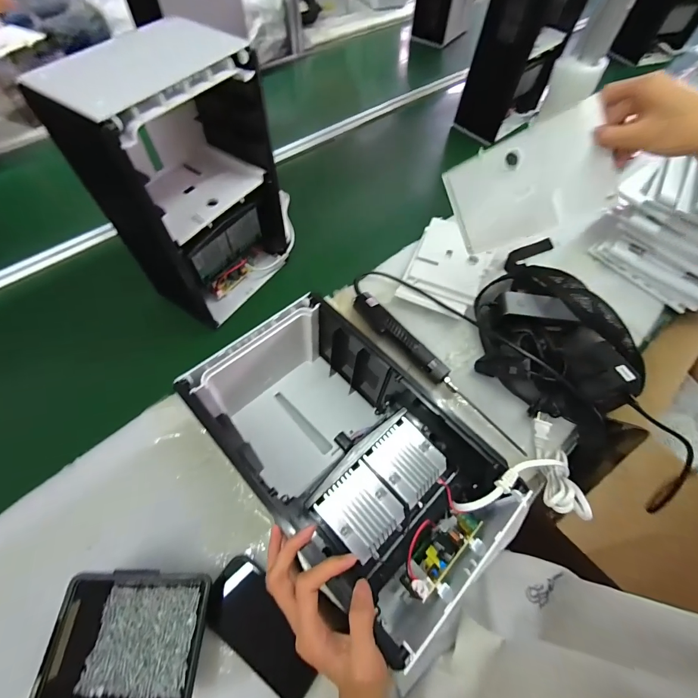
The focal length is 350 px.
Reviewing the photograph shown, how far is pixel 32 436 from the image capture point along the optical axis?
107.4 cm

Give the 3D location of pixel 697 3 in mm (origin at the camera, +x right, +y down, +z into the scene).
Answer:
(1295, -1286, 1300)

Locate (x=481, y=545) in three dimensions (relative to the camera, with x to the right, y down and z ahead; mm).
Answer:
(136, 202, 360)

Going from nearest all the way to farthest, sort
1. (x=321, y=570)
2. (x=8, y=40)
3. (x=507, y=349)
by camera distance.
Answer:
(x=321, y=570) < (x=507, y=349) < (x=8, y=40)

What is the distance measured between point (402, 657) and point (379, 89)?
2008 mm

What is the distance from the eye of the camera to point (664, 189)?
25.02 inches

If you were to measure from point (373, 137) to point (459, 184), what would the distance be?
0.697 m

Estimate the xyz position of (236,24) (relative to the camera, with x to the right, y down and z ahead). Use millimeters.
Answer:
(-272, -783, 842)

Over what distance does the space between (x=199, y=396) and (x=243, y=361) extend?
71 mm

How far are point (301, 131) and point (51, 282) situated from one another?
3.305ft

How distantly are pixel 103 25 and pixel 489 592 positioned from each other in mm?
1570

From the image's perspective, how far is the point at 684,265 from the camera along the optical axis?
657 mm

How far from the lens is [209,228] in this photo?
492mm

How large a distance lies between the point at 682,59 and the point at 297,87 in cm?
160.8

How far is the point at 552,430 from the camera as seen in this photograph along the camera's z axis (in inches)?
20.91

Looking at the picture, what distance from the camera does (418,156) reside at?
101.0cm

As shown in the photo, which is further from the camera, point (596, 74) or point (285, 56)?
point (285, 56)

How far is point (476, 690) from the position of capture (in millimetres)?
359

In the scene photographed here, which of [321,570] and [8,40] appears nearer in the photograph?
[321,570]

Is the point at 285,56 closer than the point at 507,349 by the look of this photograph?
No

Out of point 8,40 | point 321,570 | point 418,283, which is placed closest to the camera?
point 321,570

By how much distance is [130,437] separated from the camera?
49.8 centimetres

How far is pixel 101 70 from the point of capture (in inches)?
14.39
